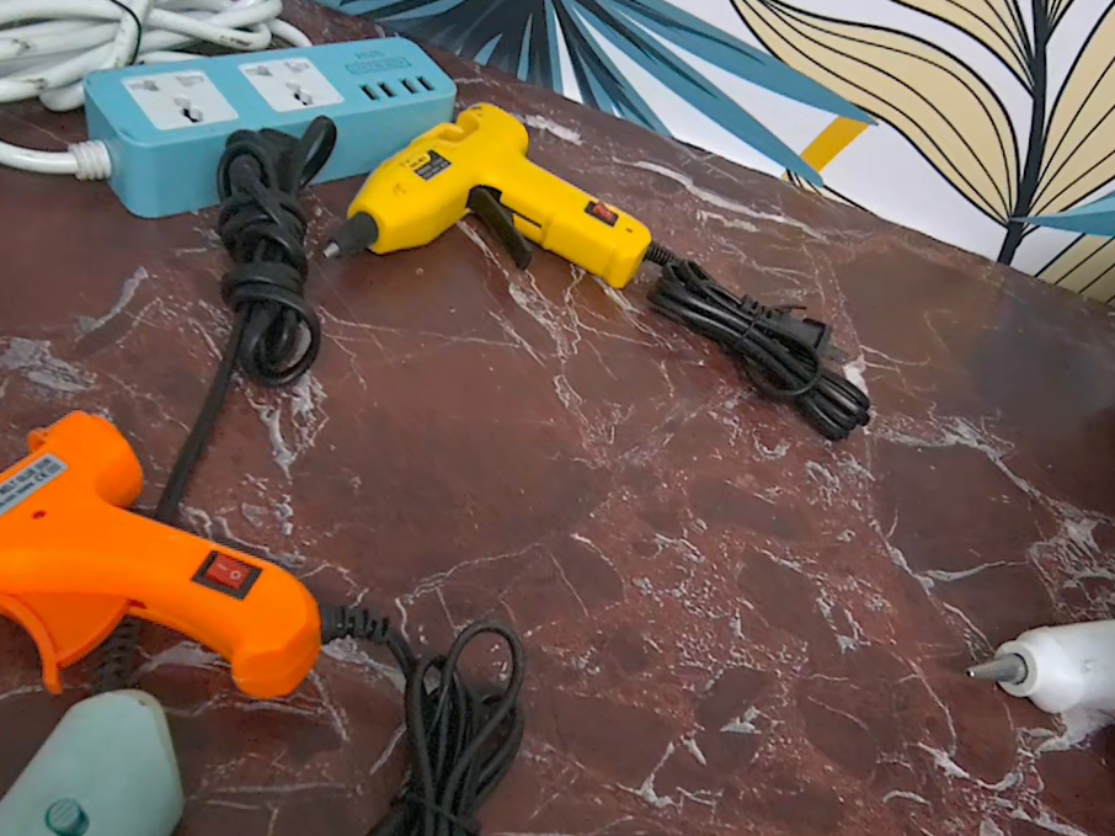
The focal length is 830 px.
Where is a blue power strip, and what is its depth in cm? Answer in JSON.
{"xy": [161, 113], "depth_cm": 32.6}
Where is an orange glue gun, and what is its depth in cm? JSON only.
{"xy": [30, 544], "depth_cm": 21.6}
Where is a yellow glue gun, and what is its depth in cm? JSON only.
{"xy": [464, 170], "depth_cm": 37.0}
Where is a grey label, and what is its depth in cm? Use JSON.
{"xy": [38, 473], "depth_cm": 23.1}
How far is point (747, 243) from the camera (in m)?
0.45
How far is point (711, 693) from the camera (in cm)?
28.4
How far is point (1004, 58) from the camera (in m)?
0.48
